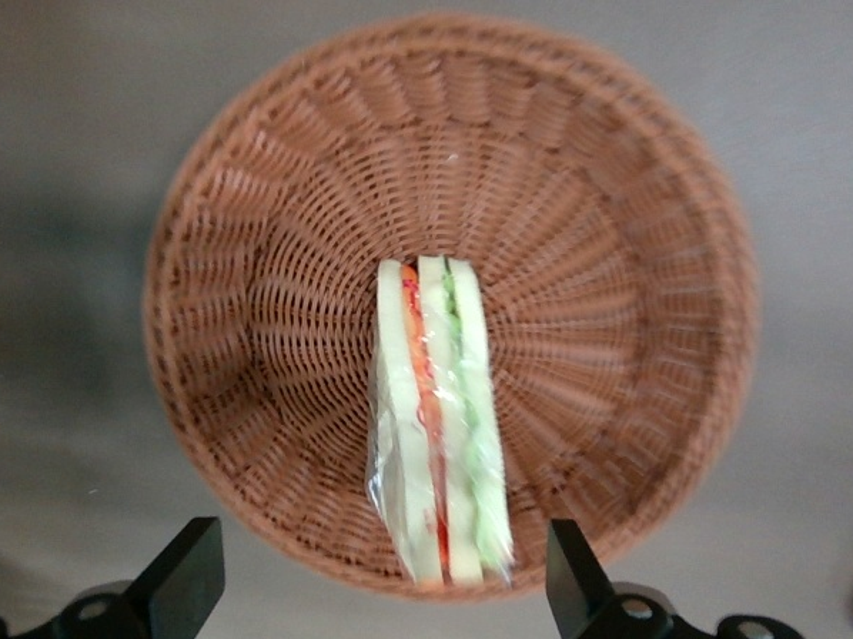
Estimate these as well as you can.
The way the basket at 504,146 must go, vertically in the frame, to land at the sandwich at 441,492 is down.
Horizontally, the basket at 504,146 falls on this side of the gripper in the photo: right
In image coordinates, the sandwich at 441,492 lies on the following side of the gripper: right.
